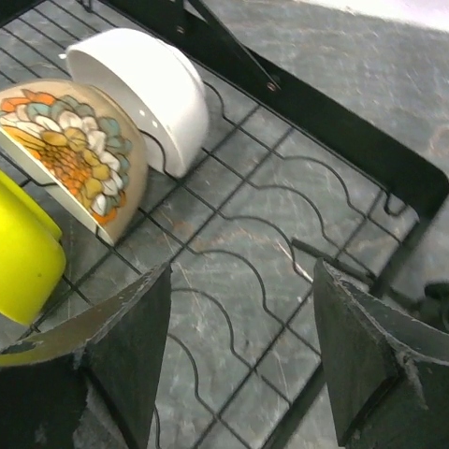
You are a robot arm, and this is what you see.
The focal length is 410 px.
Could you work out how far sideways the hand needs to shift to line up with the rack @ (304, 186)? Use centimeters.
5.1 cm right

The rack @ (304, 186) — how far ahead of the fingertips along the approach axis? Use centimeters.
16.2 cm

